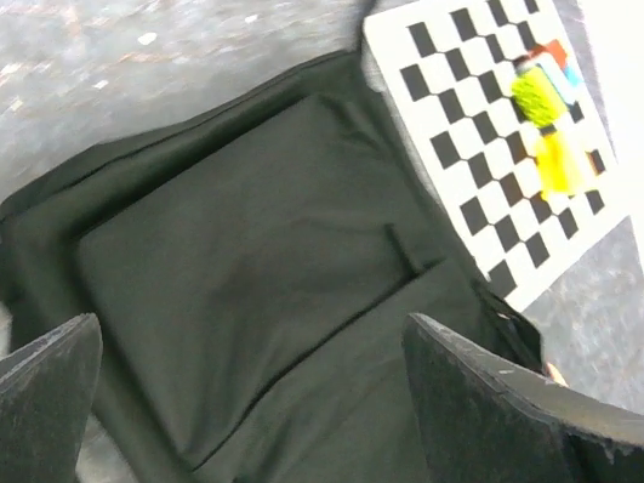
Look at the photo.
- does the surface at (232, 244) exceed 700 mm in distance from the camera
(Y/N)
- N
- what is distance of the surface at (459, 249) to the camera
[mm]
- Roughly 429 mm
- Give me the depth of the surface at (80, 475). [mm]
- Roughly 304 mm
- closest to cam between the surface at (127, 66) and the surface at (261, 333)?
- The surface at (261, 333)
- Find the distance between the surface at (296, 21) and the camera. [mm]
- Roughly 471 mm
